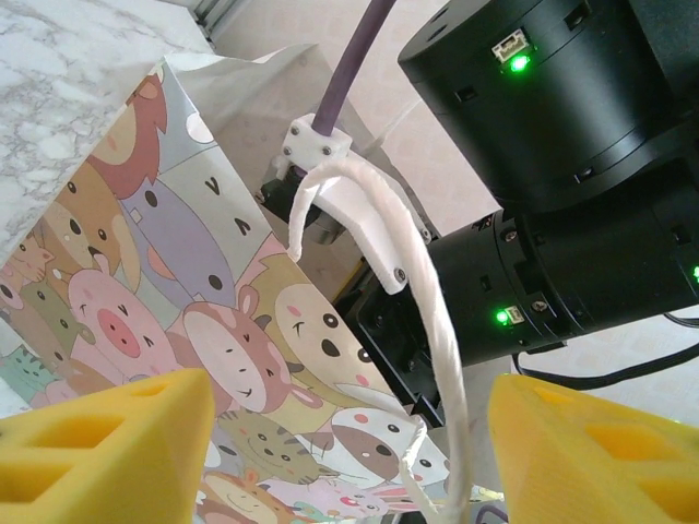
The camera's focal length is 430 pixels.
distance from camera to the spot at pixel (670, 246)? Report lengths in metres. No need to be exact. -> 0.12 metres.
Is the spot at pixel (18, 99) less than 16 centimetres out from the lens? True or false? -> False.
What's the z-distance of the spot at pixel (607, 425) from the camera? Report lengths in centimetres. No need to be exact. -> 7 centimetres.
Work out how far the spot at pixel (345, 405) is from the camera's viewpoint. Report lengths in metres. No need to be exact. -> 0.16 metres.
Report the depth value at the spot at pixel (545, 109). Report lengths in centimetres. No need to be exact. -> 11 centimetres.
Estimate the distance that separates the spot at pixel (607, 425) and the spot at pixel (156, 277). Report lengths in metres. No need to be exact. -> 0.15 metres.
